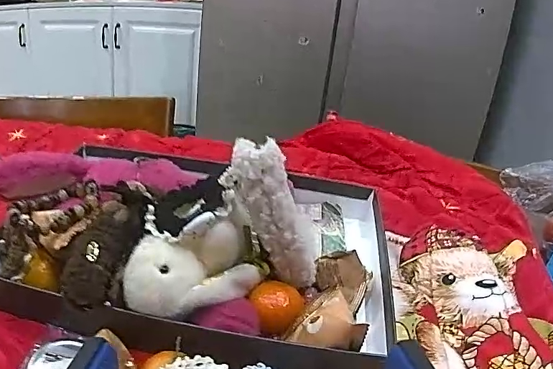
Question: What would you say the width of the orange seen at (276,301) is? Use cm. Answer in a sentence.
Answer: The orange seen at (276,301) is approximately 3.3 cm in width.

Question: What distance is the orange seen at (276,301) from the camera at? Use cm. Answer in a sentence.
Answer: From where the picture was taken, the orange seen at (276,301) is about 29.2 cm away.

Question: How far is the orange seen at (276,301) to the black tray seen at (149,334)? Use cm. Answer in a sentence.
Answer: distance from the orange seen at (276,301) to the black tray seen at (149,334) is roughly 8.7 cm

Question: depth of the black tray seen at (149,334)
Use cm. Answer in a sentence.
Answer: The black tray seen at (149,334) is at a depth of 27.4 cm.

